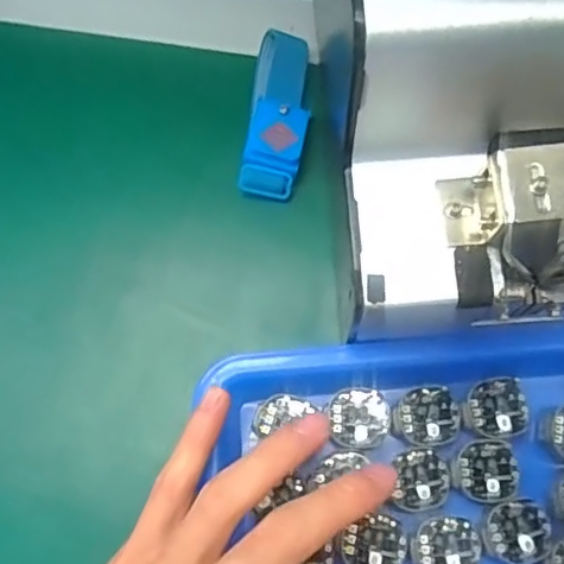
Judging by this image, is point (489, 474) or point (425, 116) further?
point (489, 474)

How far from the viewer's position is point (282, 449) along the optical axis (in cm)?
23.2

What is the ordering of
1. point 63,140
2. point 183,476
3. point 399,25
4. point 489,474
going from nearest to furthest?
1. point 399,25
2. point 183,476
3. point 489,474
4. point 63,140

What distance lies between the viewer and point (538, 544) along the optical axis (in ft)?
0.843

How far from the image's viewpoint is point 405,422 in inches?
10.73

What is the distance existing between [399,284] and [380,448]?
8.4cm

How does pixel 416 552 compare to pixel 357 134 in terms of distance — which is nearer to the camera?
pixel 357 134

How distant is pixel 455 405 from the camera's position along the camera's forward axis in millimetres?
274

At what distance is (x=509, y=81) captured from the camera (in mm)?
222

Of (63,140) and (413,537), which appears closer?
(413,537)

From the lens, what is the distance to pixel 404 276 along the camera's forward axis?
222 mm

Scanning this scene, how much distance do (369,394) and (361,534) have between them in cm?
5.6

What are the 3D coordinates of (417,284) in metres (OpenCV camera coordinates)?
(0.046, 0.001, 0.221)

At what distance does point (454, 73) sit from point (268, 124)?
0.112 m

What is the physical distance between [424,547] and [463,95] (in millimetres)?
173

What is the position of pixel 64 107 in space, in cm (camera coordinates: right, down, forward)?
(-13.8, -11.1, 43.1)

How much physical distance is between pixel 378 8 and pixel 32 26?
0.284m

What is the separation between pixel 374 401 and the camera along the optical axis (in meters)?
0.274

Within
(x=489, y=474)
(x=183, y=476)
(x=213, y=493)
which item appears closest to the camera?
(x=213, y=493)

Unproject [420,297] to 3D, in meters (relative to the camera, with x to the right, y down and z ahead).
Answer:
(0.047, 0.005, 0.219)

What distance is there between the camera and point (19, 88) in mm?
400

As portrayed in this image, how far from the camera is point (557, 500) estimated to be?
262 mm

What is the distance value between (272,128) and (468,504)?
188 mm
